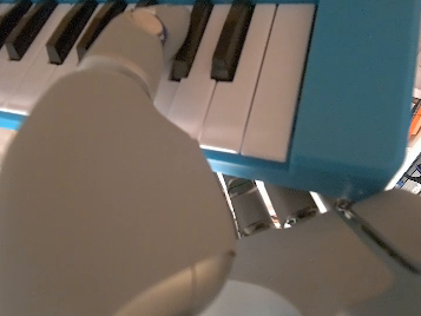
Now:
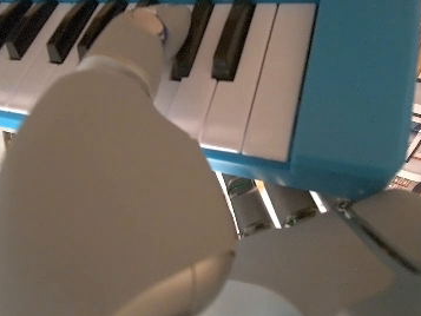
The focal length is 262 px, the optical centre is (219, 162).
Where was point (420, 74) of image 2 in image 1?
hidden
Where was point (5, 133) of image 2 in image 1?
out of view
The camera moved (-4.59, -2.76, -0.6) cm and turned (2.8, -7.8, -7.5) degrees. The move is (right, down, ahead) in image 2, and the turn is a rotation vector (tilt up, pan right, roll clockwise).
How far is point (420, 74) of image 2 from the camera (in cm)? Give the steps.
Same point in image 1: hidden, so can't triangulate
Estimated depth ≈ 51.2 cm
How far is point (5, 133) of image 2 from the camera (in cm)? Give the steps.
Same point in image 1: out of view, so can't triangulate
Estimated depth ≈ 74.3 cm
